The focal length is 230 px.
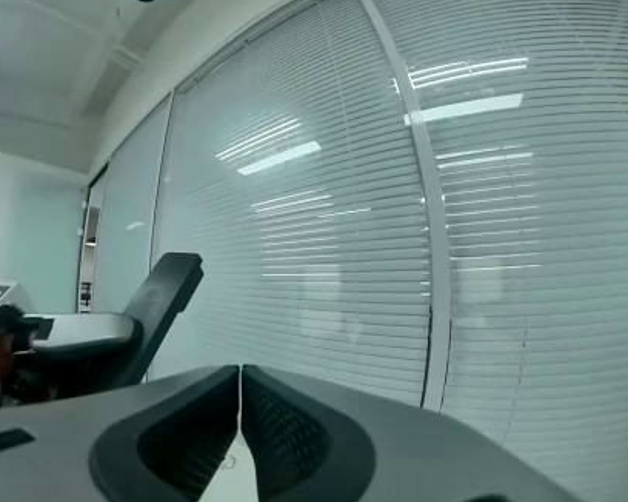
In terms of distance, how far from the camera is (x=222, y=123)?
822mm

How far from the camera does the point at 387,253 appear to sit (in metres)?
0.520

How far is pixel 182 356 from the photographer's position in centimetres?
73.4

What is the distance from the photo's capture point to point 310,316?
1.871 feet

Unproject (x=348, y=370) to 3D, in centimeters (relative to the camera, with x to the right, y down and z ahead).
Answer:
(8.9, 27.0, 51.1)

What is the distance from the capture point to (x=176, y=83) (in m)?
1.038

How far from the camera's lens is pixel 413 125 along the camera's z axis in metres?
0.486

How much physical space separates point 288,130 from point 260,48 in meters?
0.521

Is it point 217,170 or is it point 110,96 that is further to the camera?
point 110,96

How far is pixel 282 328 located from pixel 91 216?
2.942m

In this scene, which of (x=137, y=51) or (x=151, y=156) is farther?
(x=137, y=51)

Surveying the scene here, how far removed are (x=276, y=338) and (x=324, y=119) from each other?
0.625 meters

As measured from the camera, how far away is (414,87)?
0.524 meters

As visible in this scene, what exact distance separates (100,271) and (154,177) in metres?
0.932

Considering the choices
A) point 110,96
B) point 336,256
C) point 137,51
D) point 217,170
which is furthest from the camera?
point 110,96

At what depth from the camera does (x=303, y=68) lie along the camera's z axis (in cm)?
68.9

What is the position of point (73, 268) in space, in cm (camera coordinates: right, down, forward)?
(-270.0, 19.2, 173.9)
